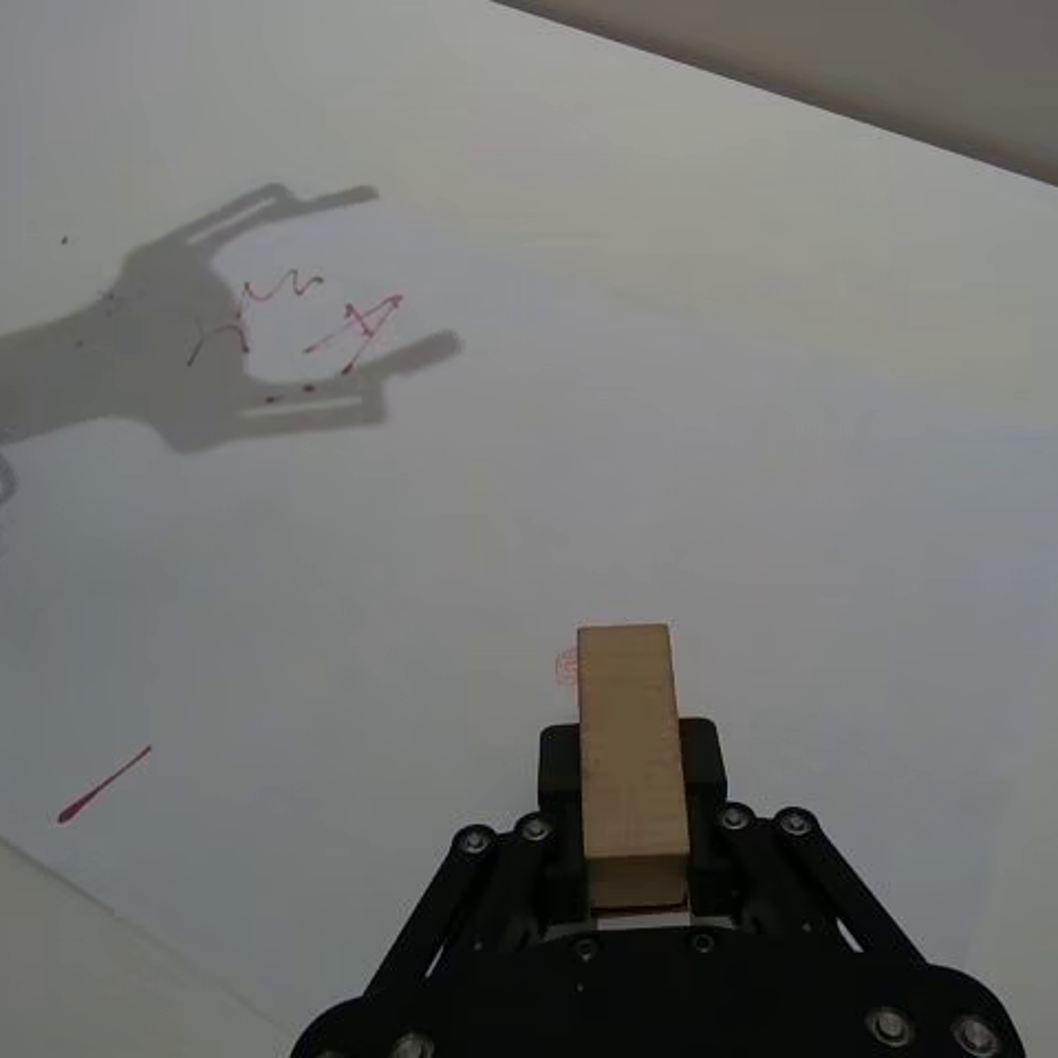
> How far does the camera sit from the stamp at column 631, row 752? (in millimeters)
Around 153 millimeters.
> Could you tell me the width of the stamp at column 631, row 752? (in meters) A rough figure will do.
Around 0.02 meters.
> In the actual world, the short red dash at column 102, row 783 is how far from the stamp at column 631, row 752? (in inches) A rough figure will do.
Around 4 inches.
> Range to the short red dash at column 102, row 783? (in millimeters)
Around 179 millimeters.
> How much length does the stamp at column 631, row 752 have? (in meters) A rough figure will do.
Around 0.05 meters.
